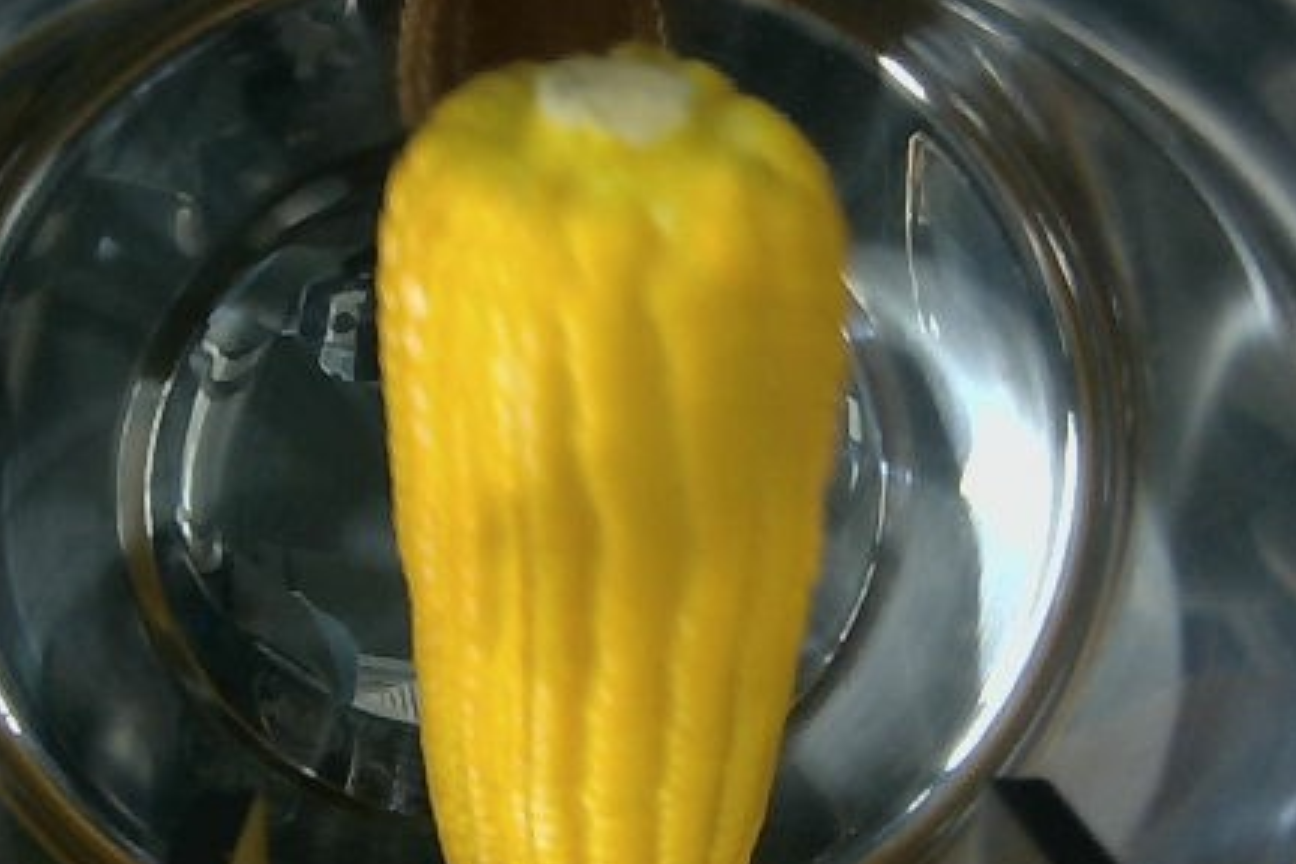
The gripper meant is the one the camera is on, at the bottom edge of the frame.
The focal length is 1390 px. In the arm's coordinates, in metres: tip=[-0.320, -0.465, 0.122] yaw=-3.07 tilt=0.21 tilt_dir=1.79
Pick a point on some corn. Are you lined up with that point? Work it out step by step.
Corn: pixel (613, 235)
Spot straight below the gripper: (602, 769)
Offset right in the picture ≈ -0.001 m
Offset up in the picture ≈ 0.070 m
Picture right, in the arm's axes = (cos(yaw), sin(yaw)) = (cos(-3.07), sin(-3.07)) = (-0.997, -0.072)
Picture up, in the arm's axes = (-sin(yaw), cos(yaw)) = (0.072, -0.997)
Move = offset right * picture right + offset up * picture up = -0.001 * (-0.997, -0.072) + 0.070 * (0.072, -0.997) = (0.006, -0.070) m
New position = tip + move = (-0.320, -0.465) + (0.006, -0.070) = (-0.314, -0.535) m
Distance to move = sqrt(0.006^2 + (-0.070)^2) = 0.070 m
Lined up (within 0.02 m)? 0.070 >= 0.02, so no
